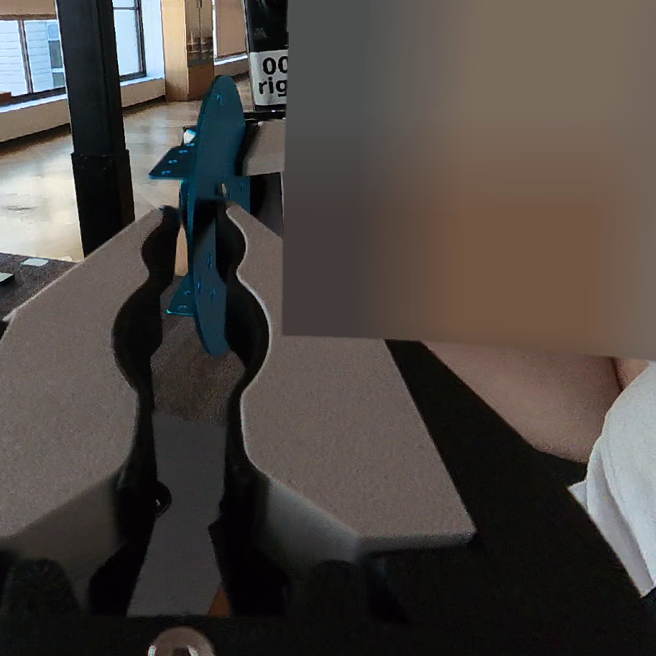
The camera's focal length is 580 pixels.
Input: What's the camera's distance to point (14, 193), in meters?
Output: 3.273 m.
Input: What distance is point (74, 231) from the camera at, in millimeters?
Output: 2731 mm.
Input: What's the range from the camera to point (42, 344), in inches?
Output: 3.3 in.
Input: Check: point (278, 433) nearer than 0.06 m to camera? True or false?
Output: False.
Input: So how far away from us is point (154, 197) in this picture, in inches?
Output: 129.4 in.
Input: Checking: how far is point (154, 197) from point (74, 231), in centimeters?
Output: 67.5 cm.
